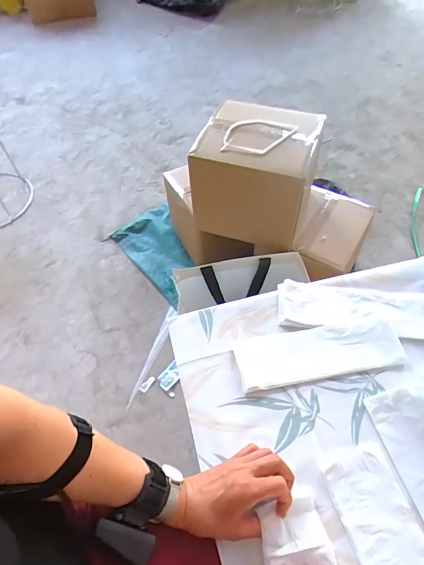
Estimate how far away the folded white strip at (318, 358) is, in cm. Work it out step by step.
Endpoints: (237, 366), (398, 337)
Actual size ≈ 25.7 cm
Size in pixels = √((398 − 237)² + (366 − 337)²) = 164 px
Focal length ≈ 380 px
Depth = focal length × actual size ÷ size in pixels = 380 × 25.7 ÷ 164 = 59.5 cm
